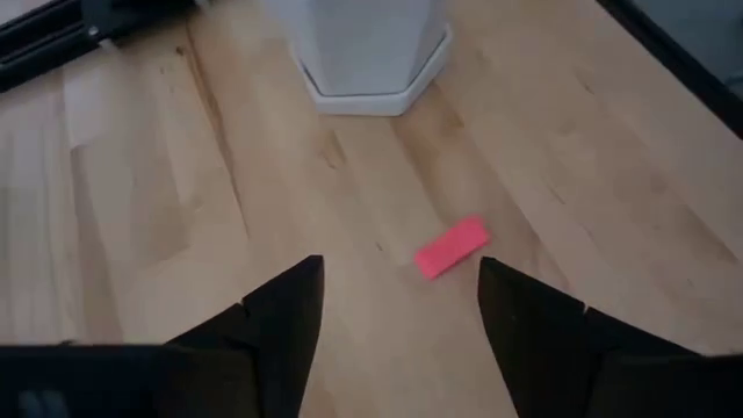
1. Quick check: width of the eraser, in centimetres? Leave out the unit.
2.2
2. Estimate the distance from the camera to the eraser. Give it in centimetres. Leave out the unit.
25.5
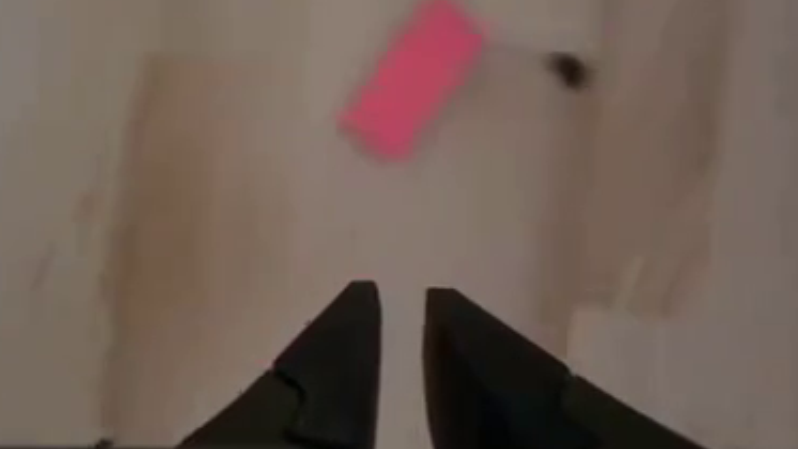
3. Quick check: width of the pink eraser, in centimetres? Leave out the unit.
2.4
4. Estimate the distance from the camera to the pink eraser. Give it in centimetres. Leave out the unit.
20.9
